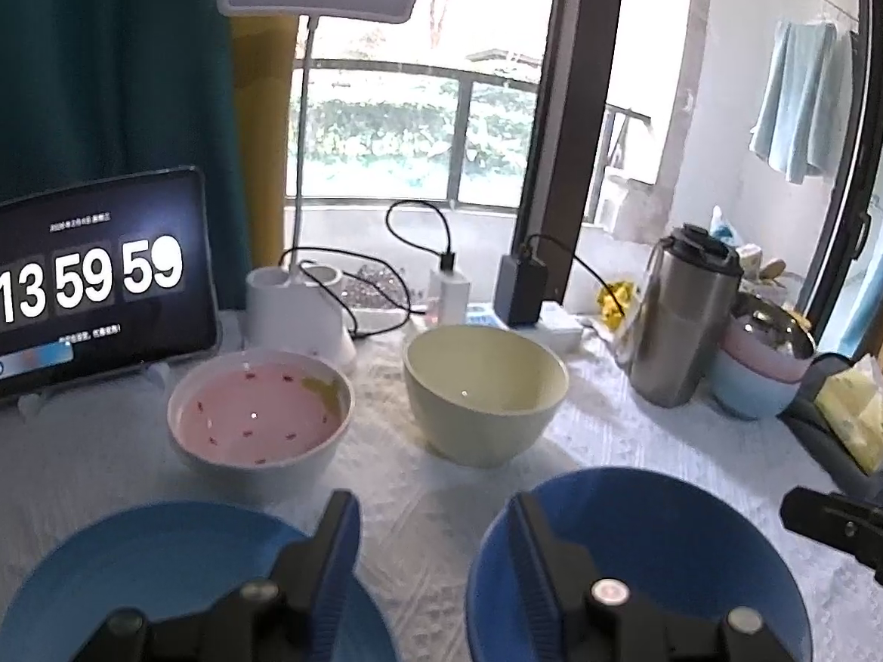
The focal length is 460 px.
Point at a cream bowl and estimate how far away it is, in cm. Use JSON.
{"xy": [484, 391], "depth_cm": 37.9}
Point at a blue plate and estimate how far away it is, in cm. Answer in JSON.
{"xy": [169, 558], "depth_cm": 21.3}
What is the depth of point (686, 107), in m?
1.698
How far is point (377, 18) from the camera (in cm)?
27.4
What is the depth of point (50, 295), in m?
0.296
